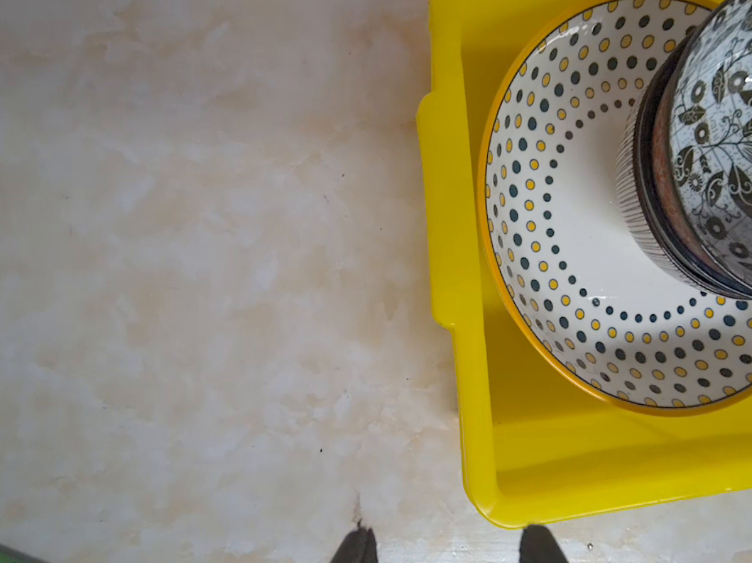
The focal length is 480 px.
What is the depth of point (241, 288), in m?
0.27
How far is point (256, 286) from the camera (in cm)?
27.5
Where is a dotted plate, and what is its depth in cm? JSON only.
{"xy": [665, 348], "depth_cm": 26.5}
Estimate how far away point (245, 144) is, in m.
0.28
